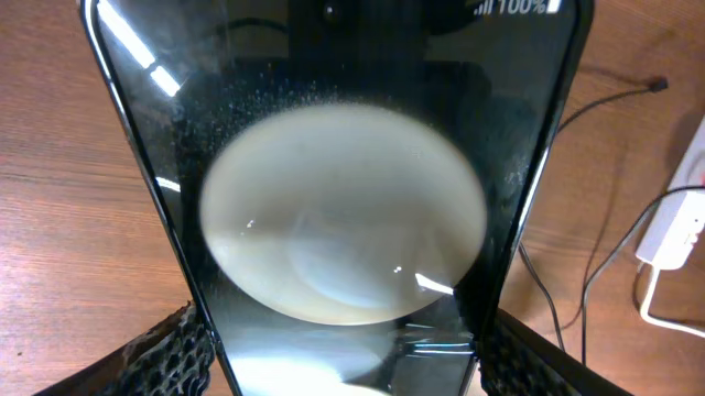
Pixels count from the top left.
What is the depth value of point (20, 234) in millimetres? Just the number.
289

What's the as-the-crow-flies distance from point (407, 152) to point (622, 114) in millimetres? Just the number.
457

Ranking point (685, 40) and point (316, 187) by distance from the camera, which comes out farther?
point (685, 40)

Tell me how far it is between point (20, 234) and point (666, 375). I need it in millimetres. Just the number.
903

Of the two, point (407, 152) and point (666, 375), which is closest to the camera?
point (407, 152)

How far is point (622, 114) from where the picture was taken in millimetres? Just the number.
403

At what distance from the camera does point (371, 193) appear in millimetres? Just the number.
72

